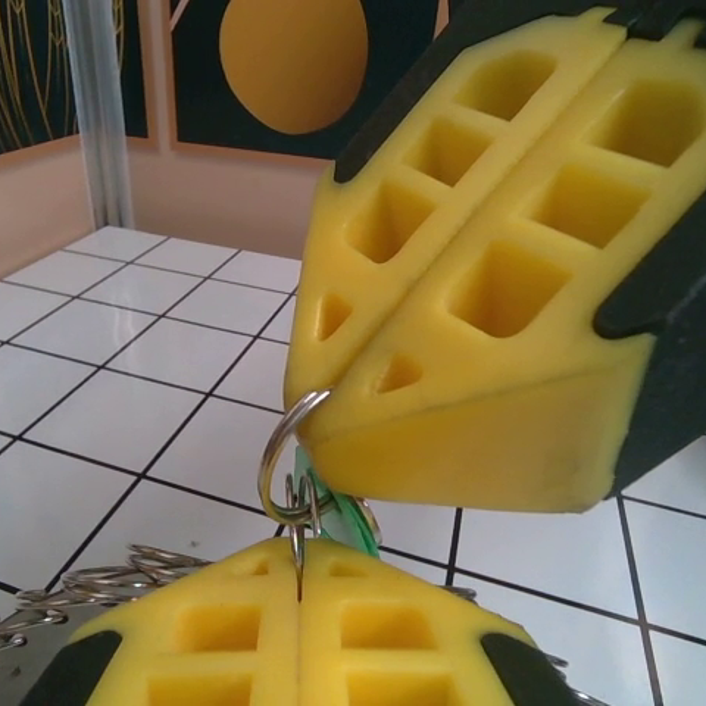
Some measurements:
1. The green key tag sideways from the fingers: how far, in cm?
right: 0.7
